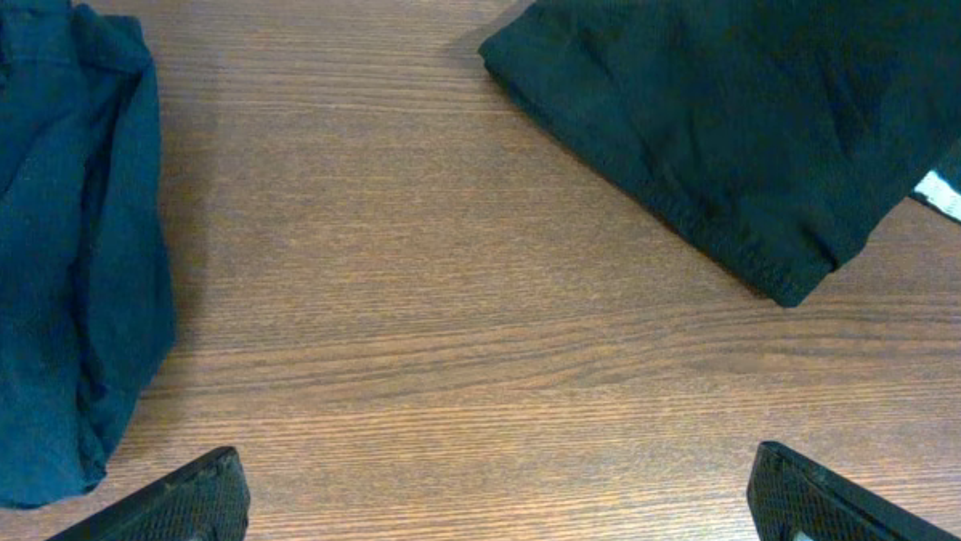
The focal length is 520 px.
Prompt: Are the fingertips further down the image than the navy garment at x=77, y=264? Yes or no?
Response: Yes

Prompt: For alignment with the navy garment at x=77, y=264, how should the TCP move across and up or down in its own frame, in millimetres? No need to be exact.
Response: Left 192 millimeters / down 20 millimeters

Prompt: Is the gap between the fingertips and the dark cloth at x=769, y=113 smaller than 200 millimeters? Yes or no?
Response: No

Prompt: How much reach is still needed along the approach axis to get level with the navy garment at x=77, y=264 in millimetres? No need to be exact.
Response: About 144 millimeters

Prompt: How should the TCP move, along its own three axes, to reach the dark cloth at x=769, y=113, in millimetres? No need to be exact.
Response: Right 168 millimeters / up 29 millimeters / forward 271 millimeters

